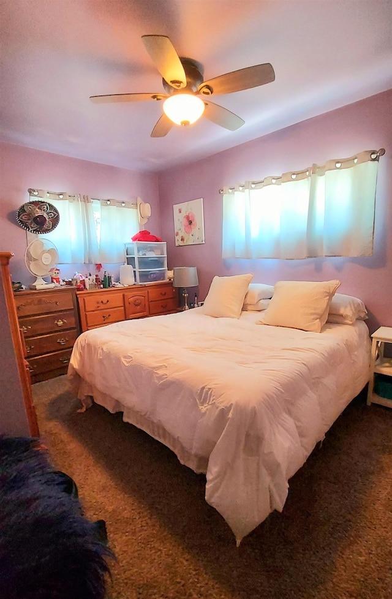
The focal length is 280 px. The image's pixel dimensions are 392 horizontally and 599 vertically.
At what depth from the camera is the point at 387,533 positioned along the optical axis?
47.5 inches

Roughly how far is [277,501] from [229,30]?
7.83 ft

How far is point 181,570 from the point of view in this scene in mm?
1098

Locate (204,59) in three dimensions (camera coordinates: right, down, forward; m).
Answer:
(0.06, -1.56, 1.79)

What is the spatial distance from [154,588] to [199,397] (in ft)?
2.29

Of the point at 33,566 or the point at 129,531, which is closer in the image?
the point at 33,566

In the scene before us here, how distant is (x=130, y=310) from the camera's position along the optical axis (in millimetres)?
3588

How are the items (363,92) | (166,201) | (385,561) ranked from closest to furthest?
(385,561)
(363,92)
(166,201)

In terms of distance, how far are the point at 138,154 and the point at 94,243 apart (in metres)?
1.23

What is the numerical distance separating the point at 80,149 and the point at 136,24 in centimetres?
193

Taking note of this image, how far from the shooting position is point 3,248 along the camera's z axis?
2.93 metres

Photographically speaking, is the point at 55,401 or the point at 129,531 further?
the point at 55,401

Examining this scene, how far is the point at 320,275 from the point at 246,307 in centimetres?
79

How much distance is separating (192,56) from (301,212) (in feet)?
5.27

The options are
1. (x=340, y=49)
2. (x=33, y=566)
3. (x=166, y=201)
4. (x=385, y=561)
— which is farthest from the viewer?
(x=166, y=201)

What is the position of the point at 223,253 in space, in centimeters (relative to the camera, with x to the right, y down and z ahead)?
(34, -58, 346)

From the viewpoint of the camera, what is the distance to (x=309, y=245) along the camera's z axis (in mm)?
2689

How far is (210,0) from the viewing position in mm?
1380

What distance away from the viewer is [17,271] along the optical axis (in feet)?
10.0

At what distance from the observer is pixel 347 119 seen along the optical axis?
243cm

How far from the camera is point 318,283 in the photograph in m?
2.31

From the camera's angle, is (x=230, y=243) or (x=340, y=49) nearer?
(x=340, y=49)

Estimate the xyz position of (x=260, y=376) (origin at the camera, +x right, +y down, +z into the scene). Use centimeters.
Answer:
(30, 37, 131)
